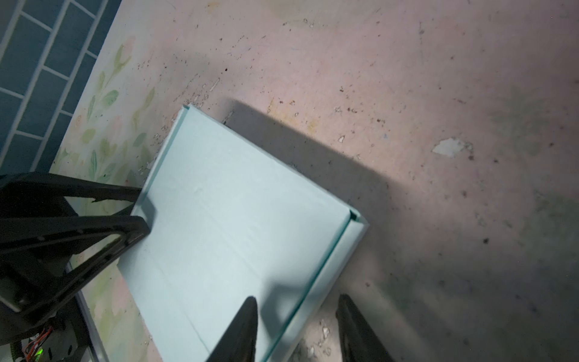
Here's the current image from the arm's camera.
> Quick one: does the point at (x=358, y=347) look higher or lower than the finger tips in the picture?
lower
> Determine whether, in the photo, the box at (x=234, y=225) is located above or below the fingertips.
above
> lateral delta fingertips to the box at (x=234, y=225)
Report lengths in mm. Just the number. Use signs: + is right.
-33
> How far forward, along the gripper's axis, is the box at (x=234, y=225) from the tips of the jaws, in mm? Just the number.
35
